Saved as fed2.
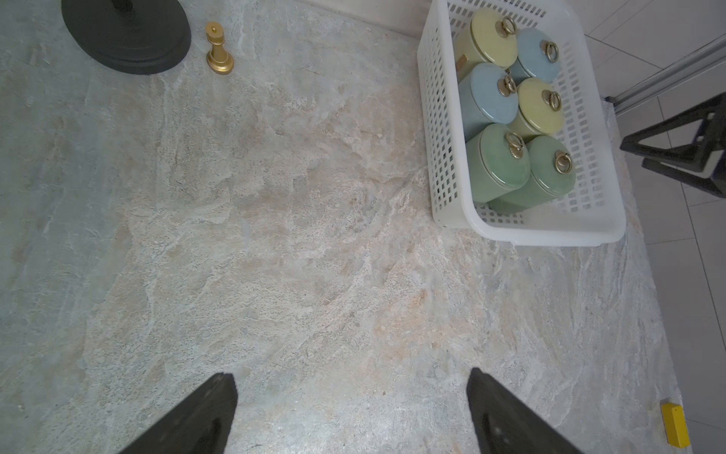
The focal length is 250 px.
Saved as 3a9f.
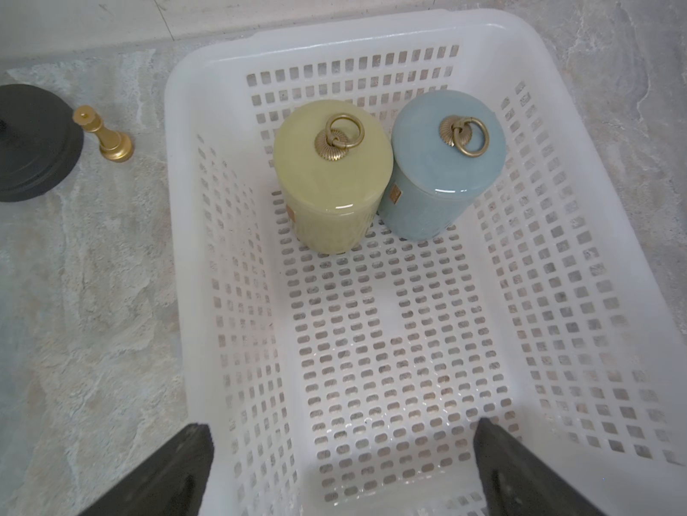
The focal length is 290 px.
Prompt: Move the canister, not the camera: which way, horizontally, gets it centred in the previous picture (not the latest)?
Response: Left

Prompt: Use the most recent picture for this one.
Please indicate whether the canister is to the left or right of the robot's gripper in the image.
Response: Right

